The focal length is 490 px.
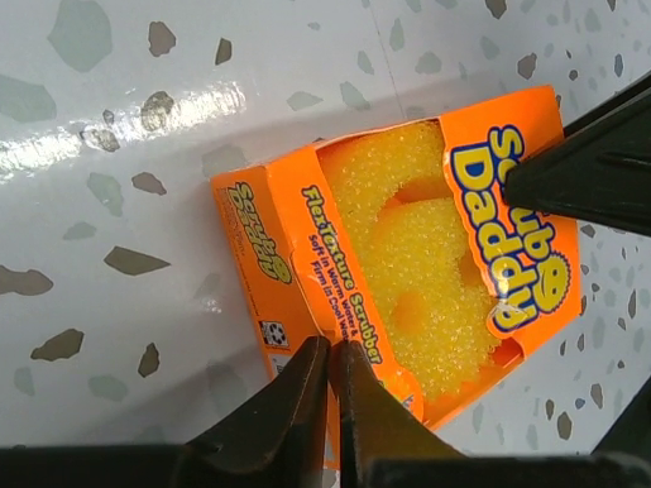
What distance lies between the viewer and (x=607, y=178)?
16.9 cm

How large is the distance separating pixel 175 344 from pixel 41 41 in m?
0.094

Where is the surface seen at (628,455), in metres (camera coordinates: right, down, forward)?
(0.212, 0.148, 0.320)

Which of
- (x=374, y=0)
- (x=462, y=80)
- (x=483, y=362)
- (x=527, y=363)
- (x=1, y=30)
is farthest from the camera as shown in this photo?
(x=527, y=363)

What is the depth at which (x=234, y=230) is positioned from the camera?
0.519 feet

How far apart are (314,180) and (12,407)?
10.3cm

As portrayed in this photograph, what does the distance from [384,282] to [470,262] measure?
38 millimetres

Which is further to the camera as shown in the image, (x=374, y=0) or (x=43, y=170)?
(x=374, y=0)

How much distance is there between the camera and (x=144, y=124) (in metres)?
0.157

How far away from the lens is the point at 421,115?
222mm

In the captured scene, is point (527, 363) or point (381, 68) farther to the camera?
point (527, 363)

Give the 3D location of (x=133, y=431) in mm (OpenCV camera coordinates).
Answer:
(-59, 58, 152)

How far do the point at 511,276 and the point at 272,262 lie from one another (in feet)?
0.318

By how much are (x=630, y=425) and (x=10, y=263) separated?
1.220 feet

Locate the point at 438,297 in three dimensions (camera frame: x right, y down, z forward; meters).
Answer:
(0.040, 0.019, 0.171)

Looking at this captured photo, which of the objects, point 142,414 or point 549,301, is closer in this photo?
point 142,414

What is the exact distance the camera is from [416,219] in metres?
0.166

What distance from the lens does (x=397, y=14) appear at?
0.215 m

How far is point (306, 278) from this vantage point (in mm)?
140

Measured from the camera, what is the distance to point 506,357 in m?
0.187

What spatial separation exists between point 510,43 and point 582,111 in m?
0.077

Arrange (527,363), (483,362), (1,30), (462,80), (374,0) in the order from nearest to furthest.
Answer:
(1,30)
(483,362)
(374,0)
(462,80)
(527,363)

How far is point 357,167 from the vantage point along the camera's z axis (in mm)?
155
